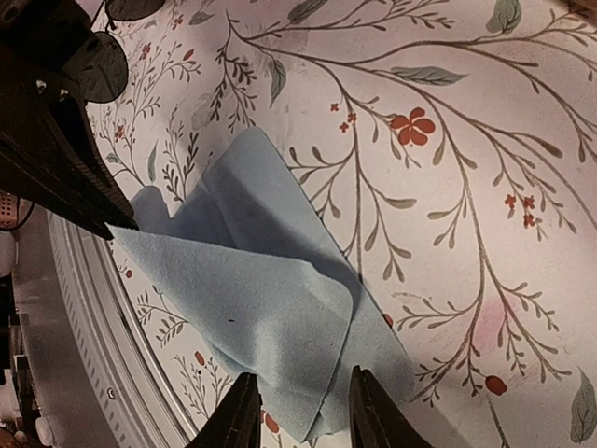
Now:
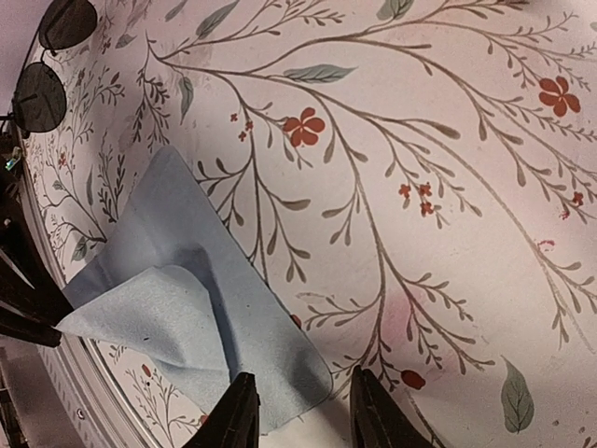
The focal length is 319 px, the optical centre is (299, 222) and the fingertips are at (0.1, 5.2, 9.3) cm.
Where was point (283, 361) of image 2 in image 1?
[367, 360]
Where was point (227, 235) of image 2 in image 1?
[320, 226]
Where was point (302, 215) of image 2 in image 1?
[406, 214]
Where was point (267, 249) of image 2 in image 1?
[364, 245]
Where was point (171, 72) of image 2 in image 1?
[258, 53]
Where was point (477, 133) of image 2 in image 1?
[577, 155]
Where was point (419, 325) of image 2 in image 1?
[510, 332]
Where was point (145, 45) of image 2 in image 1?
[225, 24]
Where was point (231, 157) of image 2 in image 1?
[330, 147]
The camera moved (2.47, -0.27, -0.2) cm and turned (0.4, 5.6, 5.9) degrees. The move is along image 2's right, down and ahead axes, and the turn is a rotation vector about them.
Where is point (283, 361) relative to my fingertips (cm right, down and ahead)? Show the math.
Same point in image 1: (367, 360)
Lens distortion: too large to triangulate
Estimated depth ≈ 10.8 cm
Right of the camera ≈ -0.6 cm
Down from the camera ≈ 5.0 cm
From the fingertips = (right, down, depth) − fingertips = (-0.6, 5.0, 10.8) − (0.1, 5.2, 9.3) = (-0.7, -0.2, 1.5) cm
Between the fingers? maybe
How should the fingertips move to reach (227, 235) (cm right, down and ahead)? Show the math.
Same point in image 1: (320, 226)
Lens distortion: small
With the camera's turn undone = (320, 226) rotated by (-0.4, -5.6, -5.9) degrees = (289, 228)
Disparity in x = 289 − 227 = 62 px
Pixels from centre = 289 − 299 = -10 px
Depth = (focal length × move right − pixels from centre × move ahead) / disparity = (319 × 2.47 − (-10) × (-0.2)) / 62 = (787.93 − 2) / 62 = 785.93 / 62 = 12.7 cm
Right of the camera = (x − centre x) × depth / focal length = (227 − 299) × 12.7 / 319 = -2.9 cm
Down from the camera = (y − centre y) × depth / focal length = (235 − 222) × 12.7 / 319 = 0.5 cm
From the fingertips = (right, down, depth) − fingertips = (-2.9, 0.5, 12.7) − (0.1, 5.2, 9.3) = (-3.0, -4.7, 3.4) cm
Between the fingers? no
